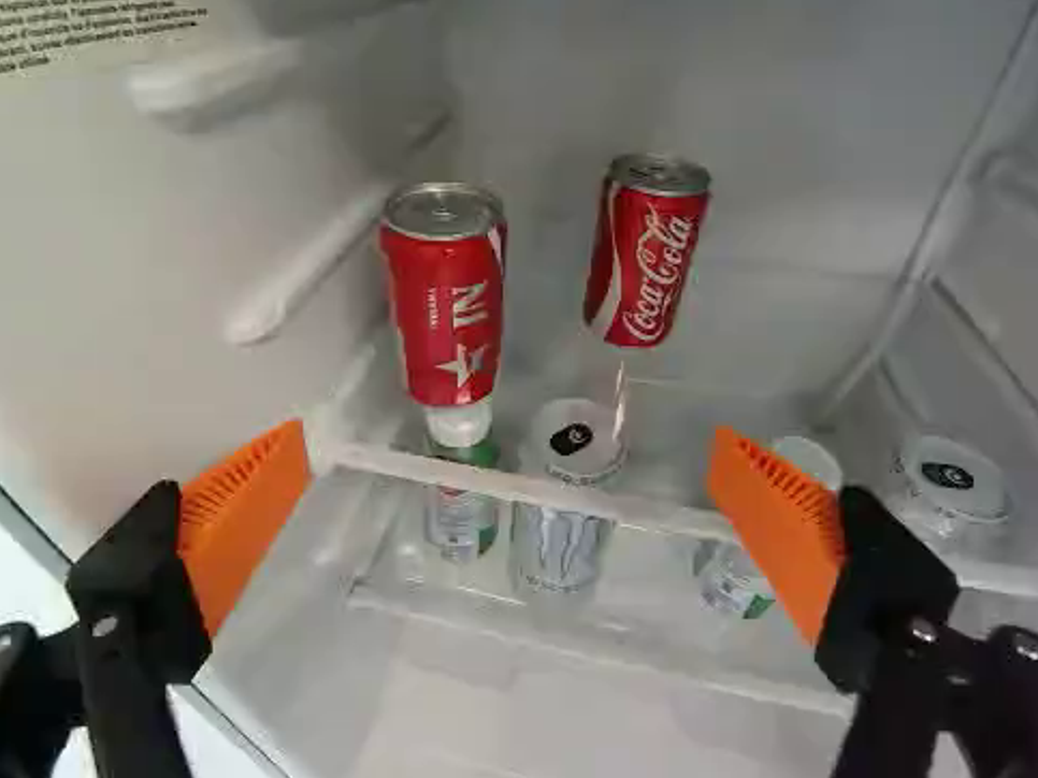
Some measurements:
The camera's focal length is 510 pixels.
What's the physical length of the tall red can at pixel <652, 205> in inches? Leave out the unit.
4.3
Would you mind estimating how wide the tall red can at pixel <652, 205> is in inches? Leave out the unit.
2.0
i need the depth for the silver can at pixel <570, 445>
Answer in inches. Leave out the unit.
11.0
